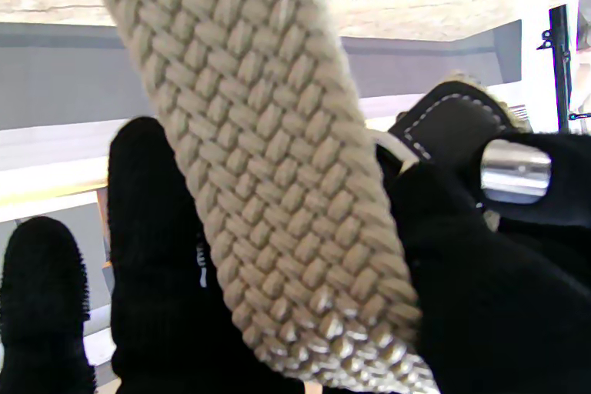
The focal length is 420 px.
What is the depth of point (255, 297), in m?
0.076
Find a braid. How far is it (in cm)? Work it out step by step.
Pixel: (286, 188)
Opposite edges: (195, 203), (374, 145)
Span in pixels = sqrt((374 - 195)^2 + (203 - 145)^2) = 188 px
True span: about 3.3 cm
Depth = focal length * true span / span in pixels = 420 * 3.3 / 188 = 7.4 cm
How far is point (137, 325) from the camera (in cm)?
8.4
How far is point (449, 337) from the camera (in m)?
0.065
